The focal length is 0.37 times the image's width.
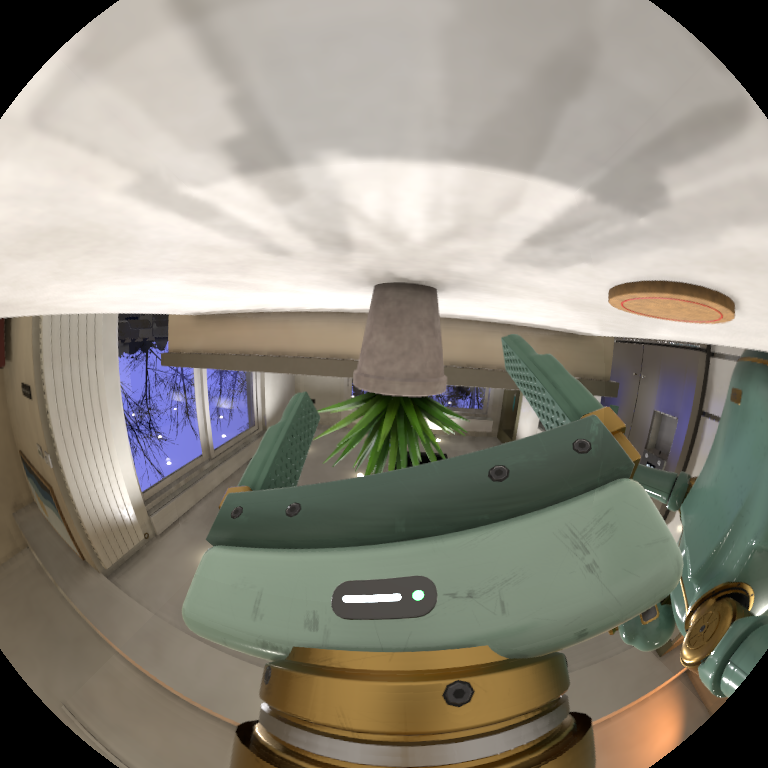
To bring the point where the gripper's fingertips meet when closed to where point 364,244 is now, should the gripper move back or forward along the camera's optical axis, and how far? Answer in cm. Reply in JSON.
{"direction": "back", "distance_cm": 2.7}

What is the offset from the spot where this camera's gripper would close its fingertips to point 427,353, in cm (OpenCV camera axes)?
(2.4, -2.3, 7.5)

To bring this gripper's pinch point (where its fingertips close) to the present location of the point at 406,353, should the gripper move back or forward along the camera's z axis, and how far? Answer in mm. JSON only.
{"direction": "forward", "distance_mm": 70}

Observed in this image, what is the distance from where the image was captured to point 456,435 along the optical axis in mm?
4612

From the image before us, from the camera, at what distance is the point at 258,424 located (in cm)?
362.9

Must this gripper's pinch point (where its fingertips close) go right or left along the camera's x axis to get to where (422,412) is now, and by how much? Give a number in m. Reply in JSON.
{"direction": "right", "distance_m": 0.025}

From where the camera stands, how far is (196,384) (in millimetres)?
2369

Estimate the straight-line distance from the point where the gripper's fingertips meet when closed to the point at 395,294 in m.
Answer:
0.100

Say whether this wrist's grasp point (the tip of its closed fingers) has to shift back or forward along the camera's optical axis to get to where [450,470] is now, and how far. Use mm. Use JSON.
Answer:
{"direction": "back", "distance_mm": 92}

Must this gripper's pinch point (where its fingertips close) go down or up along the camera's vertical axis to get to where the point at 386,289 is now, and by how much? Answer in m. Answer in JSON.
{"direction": "up", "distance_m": 0.077}

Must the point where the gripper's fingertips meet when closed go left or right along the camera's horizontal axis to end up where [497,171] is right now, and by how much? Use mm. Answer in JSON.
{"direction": "right", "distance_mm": 17}

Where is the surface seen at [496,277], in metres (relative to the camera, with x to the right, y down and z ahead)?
(0.074, -0.071, 0.167)

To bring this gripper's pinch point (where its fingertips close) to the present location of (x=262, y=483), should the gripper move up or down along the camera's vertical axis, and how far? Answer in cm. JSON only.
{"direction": "down", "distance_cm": 4.1}

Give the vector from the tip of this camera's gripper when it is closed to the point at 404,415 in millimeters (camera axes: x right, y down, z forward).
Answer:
(6, 30, 92)

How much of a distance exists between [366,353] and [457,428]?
10.7 centimetres

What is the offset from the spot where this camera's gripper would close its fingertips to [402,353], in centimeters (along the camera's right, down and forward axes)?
(0.3, -2.2, 7.0)

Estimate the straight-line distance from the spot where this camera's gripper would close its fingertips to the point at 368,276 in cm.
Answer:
9.7

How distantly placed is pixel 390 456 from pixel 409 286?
147mm

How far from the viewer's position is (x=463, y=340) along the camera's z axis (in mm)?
571

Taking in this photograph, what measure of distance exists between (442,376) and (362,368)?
7.0 centimetres
